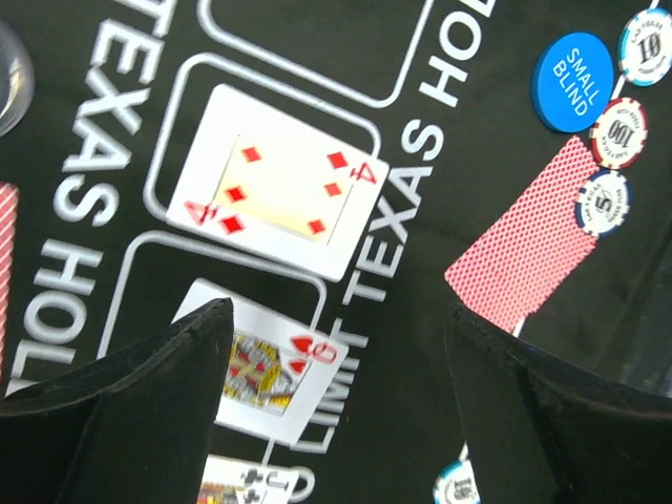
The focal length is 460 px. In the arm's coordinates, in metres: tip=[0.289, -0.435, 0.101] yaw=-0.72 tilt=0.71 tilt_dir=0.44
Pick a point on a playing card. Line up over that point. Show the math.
Playing card: at (294, 219)
Where the gripper would land: (287, 258)
Gap right in the picture ≈ 0.004 m
Gap up in the picture ≈ 0.020 m
Picture right, in the arm's axes = (cos(yaw), sin(yaw)) = (cos(-0.72), sin(-0.72)) = (0.752, -0.659)
Picture up, in the arm's axes = (-sin(yaw), cos(yaw)) = (0.659, 0.752)
Move = gap right × picture right + gap up × picture up = 0.004 × (0.752, -0.659) + 0.020 × (0.659, 0.752) = (0.016, 0.012) m
Target = tip + move = (0.289, -0.435) + (0.016, 0.012) = (0.305, -0.423) m
Length of the move = √(0.016² + 0.012²) = 0.02000 m
Lined up already (within 0.02 m)? 0.02000 ≥ 0.02, so no
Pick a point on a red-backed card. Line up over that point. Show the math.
Red-backed card: at (517, 263)
Where the gripper would land: (287, 258)
Gap right in the picture ≈ 0.135 m
Gap up in the picture ≈ -0.012 m
Picture right, in the arm's axes = (cos(yaw), sin(yaw)) = (cos(-0.72), sin(-0.72)) = (0.752, -0.659)
Picture up, in the arm's axes = (-sin(yaw), cos(yaw)) = (0.659, 0.752)
Move = gap right × picture right + gap up × picture up = 0.135 × (0.752, -0.659) + (-0.012) × (0.659, 0.752) = (0.094, -0.098) m
Target = tip + move = (0.289, -0.435) + (0.094, -0.098) = (0.383, -0.533) m
Length of the move = √(0.094² + (-0.098)²) = 0.136 m
Lined up already (within 0.02 m)? 0.136 ≥ 0.02, so no
